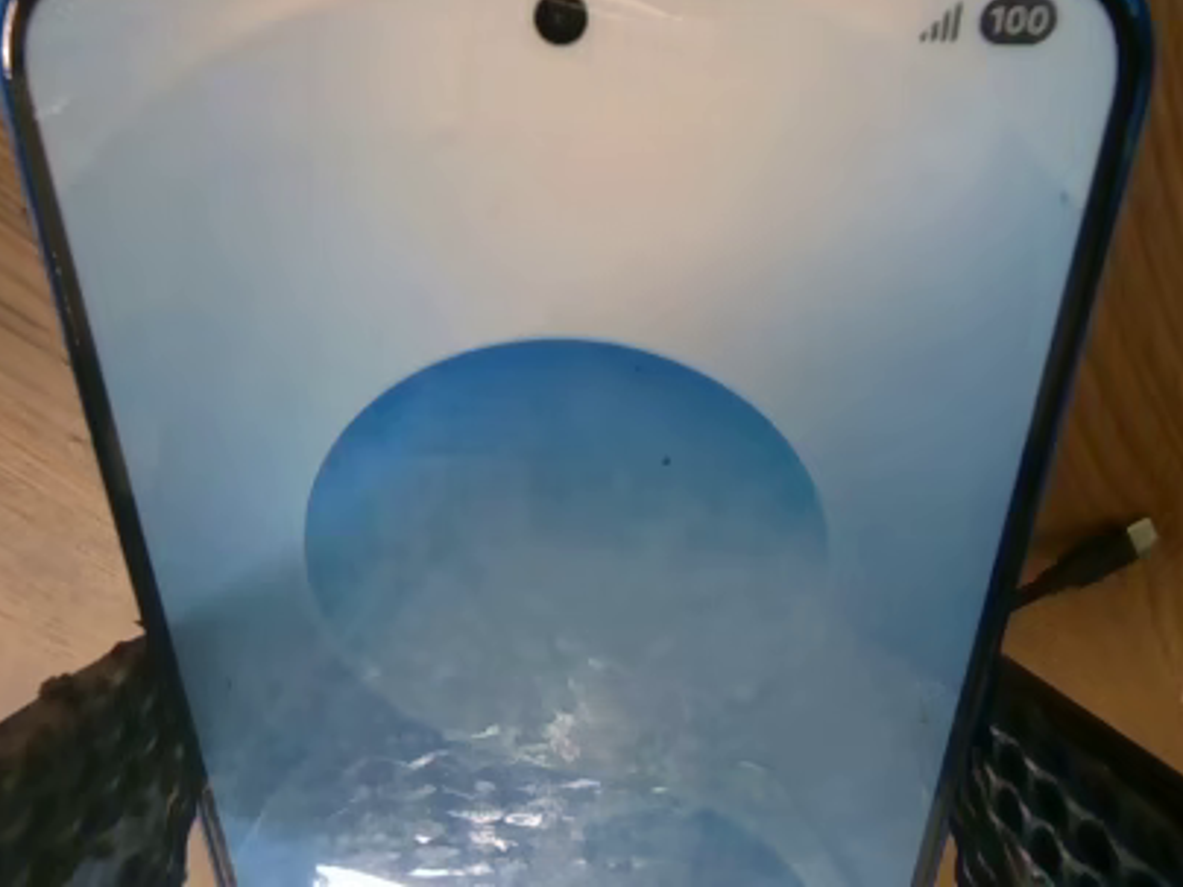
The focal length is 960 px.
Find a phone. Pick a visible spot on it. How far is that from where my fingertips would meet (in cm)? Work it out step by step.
Where the fingertips would meet: at (582, 698), depth ~ 9.5 cm
Phone: at (572, 232), depth ~ 6.5 cm
Ahead = object depth - fingertip depth = 6.5 - 9.5 = -3.0 cm
Right of the fingertips ~ 0.0 cm
Down from the fingertips ~ -4.3 cm
Straight-line distance = sqrt(ahead**2 + right**2 + down**2) = sqrt((-3.0)**2 + 0.0**2 + (-4.3)**2) = 5.2 cm
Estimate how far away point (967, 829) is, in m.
0.09
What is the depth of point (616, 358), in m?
0.07
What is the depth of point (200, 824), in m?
0.10
